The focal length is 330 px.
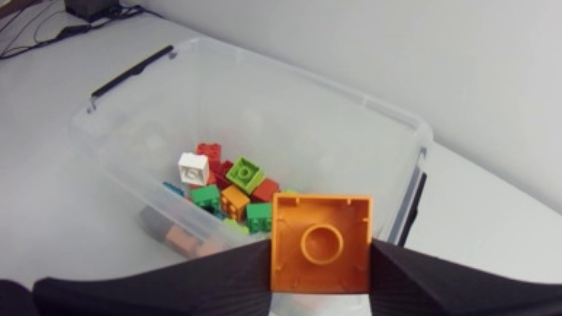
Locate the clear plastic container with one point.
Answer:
(404, 141)

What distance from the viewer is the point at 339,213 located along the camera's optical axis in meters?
0.097

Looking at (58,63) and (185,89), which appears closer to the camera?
(185,89)

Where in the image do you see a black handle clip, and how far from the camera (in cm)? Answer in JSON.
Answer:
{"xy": [134, 71], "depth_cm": 29.4}

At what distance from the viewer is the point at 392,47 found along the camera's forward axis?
49.8 centimetres

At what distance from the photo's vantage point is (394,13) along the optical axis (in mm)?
463

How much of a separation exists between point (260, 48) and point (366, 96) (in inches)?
17.78

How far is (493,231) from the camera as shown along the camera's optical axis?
0.399 m

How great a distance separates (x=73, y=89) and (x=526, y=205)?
0.876 metres

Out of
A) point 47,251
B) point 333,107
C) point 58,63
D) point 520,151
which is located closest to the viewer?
point 333,107

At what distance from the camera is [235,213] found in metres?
0.374

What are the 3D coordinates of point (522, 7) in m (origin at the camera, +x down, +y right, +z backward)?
(-0.210, 0.320, -0.327)

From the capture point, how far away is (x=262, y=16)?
24.90 inches

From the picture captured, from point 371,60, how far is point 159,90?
36.4 cm

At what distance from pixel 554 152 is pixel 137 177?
1.858ft

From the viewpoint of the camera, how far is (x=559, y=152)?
1.283ft

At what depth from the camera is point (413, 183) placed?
23.9 cm

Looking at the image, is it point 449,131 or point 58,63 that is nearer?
point 449,131

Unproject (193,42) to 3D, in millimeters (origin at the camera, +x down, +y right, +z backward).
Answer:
(-128, -100, -346)

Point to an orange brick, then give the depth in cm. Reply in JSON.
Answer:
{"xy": [320, 242], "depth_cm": 9.4}
